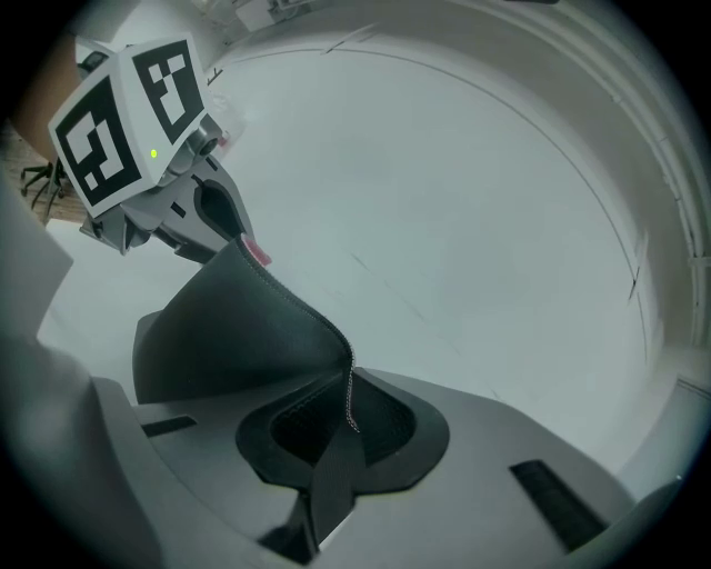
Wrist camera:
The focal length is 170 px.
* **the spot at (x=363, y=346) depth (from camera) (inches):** 21.6
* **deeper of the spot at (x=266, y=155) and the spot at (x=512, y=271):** spot at (x=266, y=155)
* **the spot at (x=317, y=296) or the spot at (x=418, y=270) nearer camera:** spot at (x=418, y=270)
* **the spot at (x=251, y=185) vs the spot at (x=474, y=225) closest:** spot at (x=474, y=225)
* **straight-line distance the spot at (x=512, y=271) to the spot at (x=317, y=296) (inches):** 26.5
